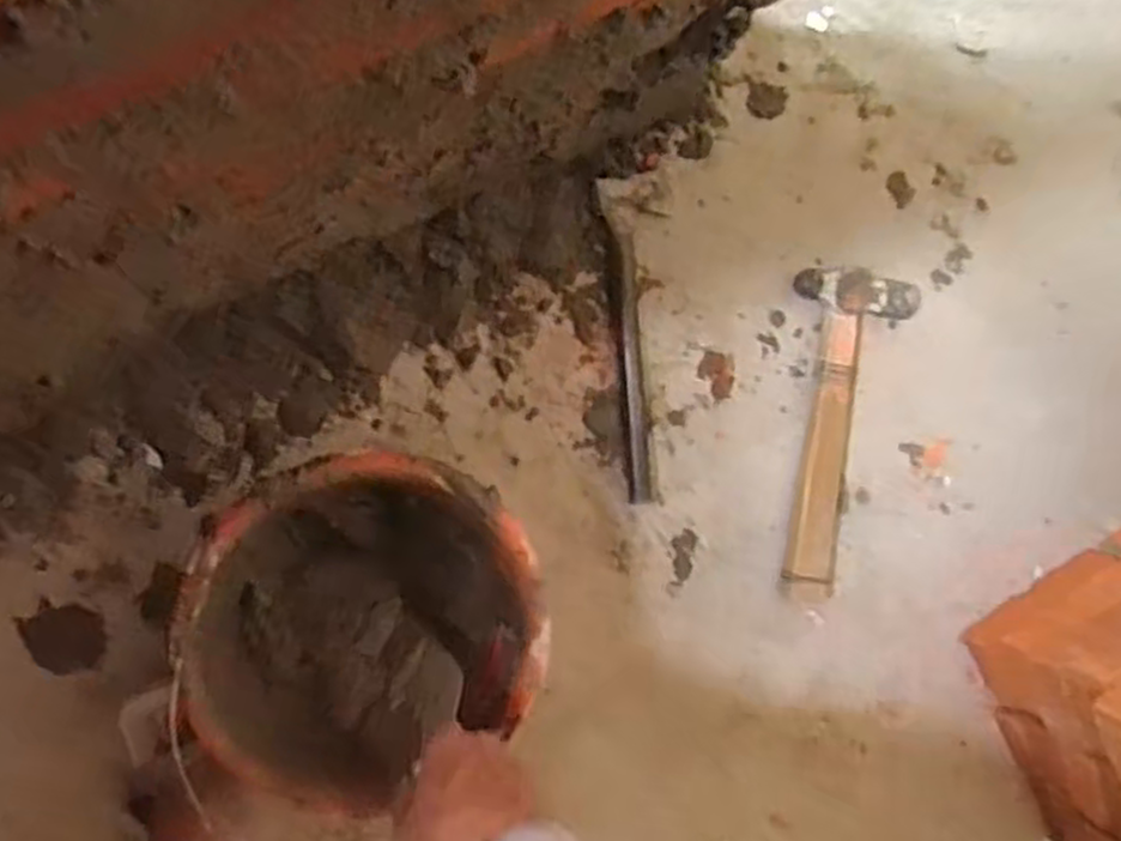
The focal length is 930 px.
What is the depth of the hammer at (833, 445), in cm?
81.6
